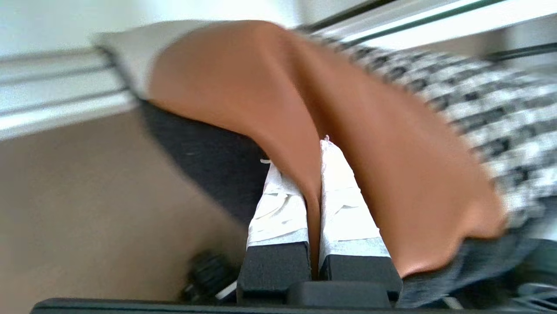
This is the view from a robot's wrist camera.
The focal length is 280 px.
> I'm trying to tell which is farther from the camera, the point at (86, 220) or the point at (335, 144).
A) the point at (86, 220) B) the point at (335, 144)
A) the point at (86, 220)
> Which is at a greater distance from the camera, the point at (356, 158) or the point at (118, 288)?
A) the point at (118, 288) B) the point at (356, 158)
A) the point at (118, 288)
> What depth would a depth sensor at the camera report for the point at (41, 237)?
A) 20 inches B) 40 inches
A) 20 inches
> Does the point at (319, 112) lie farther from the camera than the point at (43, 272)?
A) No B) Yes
A) No
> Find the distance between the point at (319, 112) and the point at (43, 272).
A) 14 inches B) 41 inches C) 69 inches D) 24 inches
D) 24 inches
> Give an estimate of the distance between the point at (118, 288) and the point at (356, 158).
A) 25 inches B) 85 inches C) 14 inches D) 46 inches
A) 25 inches
